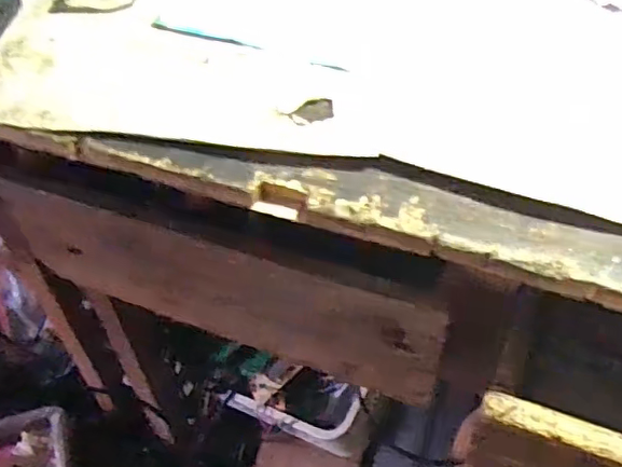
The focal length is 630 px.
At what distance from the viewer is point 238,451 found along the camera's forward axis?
0.978m

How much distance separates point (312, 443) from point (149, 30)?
0.595 metres

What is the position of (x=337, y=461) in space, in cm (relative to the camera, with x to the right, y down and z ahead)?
(3.6, 30.8, 85.0)

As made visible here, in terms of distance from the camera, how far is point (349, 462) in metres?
0.843

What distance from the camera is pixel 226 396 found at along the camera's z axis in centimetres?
91.9

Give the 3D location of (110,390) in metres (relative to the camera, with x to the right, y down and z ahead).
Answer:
(-0.312, 0.245, 0.966)

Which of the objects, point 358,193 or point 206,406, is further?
point 206,406

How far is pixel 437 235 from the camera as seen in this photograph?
1.213ft

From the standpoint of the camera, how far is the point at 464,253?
14.41 inches

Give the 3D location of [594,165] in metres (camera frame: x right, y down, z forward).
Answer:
(0.179, -0.043, 0.404)

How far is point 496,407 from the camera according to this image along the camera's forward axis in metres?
0.378

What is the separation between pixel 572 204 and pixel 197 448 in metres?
0.744

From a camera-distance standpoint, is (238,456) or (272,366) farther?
(238,456)

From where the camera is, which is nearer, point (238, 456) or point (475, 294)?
point (475, 294)

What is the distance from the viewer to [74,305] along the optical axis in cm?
85.5

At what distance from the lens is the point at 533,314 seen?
0.476 m

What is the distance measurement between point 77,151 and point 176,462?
65.2cm

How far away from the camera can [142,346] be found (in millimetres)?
907

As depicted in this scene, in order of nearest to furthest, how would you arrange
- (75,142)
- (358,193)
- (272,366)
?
(358,193)
(75,142)
(272,366)

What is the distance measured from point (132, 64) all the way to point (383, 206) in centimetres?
25.2

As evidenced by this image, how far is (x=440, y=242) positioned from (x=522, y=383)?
17.2cm

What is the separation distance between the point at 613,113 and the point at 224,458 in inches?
30.11

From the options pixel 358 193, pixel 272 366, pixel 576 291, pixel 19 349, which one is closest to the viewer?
pixel 576 291
